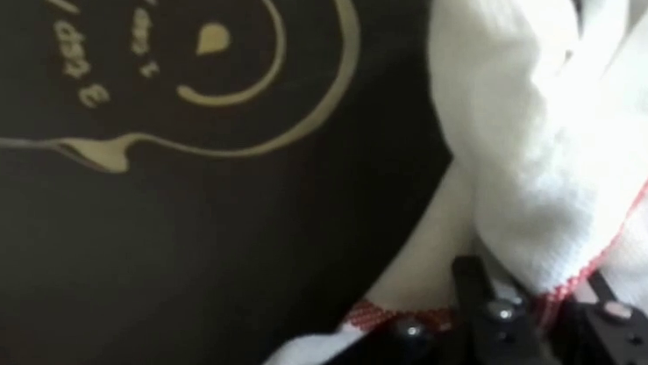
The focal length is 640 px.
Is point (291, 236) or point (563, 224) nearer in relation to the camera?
point (563, 224)

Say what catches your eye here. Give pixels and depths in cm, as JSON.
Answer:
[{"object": "cloth", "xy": [512, 122], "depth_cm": 13.5}]

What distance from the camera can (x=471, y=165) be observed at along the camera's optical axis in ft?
0.481

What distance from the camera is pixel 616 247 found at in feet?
0.490

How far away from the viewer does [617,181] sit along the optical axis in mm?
138

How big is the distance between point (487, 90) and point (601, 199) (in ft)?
0.116

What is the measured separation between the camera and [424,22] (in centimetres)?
13.4

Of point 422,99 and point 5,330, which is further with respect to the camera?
point 5,330

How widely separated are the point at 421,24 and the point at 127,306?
0.327 ft

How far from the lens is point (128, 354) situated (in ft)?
0.573

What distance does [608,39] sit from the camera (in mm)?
140

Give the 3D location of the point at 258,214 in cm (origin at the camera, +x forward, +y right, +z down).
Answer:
(15.5, -1.5, 0.8)

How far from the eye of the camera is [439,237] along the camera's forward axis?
16.2cm

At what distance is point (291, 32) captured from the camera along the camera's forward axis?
0.435 feet

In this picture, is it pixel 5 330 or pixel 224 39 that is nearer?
pixel 224 39

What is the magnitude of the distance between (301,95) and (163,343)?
0.260ft

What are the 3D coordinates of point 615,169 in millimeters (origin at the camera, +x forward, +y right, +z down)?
(138, 65, -3)

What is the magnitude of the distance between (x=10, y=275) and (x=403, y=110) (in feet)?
0.323
